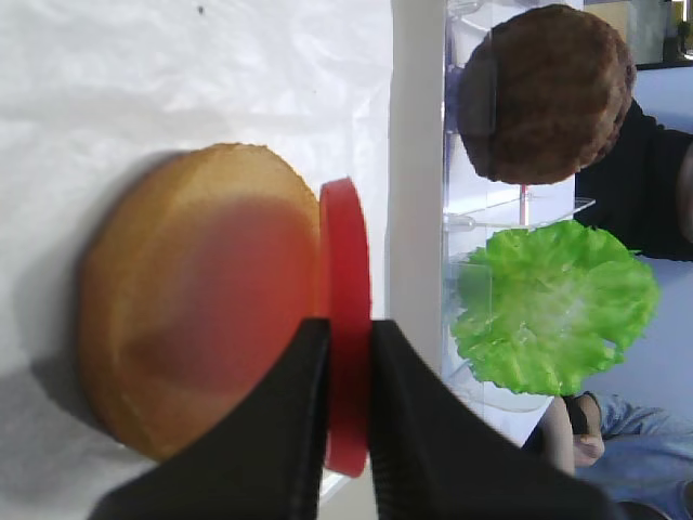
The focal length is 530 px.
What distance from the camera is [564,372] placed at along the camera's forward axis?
0.338m

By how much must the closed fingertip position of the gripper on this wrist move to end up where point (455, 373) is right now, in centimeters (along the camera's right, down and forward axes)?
(6.9, 6.2, 22.4)

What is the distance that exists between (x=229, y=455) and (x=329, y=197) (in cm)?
7.0

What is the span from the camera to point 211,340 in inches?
5.70

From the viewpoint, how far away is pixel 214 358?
0.146m

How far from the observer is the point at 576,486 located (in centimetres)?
5.8

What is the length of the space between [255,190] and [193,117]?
0.093 ft

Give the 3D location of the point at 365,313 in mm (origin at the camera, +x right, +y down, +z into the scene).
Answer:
(4, 16, 110)

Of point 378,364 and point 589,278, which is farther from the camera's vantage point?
point 589,278

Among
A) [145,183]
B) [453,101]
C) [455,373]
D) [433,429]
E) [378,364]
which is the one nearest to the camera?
[433,429]

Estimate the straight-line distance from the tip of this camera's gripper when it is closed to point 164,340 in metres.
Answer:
0.049

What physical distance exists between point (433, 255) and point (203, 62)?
0.145 m

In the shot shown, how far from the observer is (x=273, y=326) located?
0.163 m

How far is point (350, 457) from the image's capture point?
0.111 m

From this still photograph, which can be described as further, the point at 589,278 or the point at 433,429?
the point at 589,278

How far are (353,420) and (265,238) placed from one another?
0.068m

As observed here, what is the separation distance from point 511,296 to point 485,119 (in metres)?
0.107

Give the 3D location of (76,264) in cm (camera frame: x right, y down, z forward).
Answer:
(-6.8, 0.7, 13.4)

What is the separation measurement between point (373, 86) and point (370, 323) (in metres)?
0.152

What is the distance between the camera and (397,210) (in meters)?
0.260

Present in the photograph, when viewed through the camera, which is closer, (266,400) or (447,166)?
(266,400)

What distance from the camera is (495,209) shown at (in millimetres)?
395

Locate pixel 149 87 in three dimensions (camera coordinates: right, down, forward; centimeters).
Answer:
(-5.4, -4.1, 14.7)

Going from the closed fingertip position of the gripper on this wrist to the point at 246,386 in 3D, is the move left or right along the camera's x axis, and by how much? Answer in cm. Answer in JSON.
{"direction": "left", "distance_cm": 3.1}

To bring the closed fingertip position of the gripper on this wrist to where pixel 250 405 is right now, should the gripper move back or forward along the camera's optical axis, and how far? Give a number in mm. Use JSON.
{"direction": "back", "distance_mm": 41}

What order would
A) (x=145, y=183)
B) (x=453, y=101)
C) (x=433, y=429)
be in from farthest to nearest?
(x=453, y=101), (x=145, y=183), (x=433, y=429)

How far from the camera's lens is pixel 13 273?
123 millimetres
